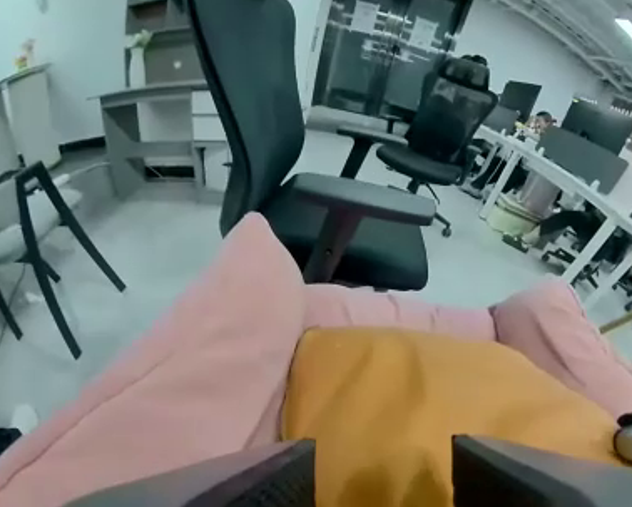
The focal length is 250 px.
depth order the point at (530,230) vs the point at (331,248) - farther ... The point at (530,230)
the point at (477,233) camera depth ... 1.81 meters
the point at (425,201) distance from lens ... 0.41 meters
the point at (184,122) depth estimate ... 1.66 meters
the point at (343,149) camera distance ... 2.96 meters
